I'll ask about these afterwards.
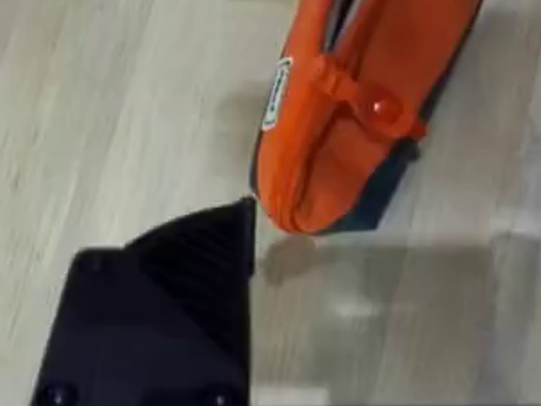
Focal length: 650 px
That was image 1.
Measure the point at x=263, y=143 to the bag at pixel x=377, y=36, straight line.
73 mm
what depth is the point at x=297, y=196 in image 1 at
301 mm
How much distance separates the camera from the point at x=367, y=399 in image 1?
341 mm
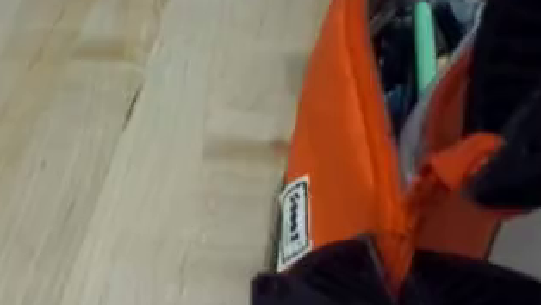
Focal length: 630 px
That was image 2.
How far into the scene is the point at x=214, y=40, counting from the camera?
375 mm
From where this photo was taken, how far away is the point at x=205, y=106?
345 mm
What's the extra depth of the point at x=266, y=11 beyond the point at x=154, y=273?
105 mm
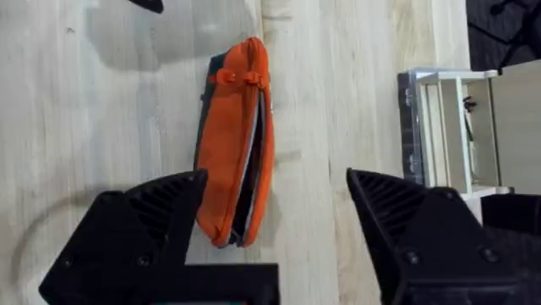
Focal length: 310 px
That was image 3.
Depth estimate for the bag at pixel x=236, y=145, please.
320 mm
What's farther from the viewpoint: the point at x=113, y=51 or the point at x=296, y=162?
the point at x=296, y=162
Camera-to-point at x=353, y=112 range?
469 mm
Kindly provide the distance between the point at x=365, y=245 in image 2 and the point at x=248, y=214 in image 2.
141 mm
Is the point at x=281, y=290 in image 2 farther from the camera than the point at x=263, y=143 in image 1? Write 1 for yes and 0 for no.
0
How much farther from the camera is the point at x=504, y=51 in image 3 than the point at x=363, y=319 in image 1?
1524 mm
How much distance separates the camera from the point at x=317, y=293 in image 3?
433 mm
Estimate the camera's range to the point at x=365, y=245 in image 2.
170 mm
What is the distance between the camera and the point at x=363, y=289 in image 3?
462 mm
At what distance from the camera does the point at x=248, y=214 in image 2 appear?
305 mm
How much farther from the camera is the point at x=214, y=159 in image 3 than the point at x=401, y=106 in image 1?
55 mm
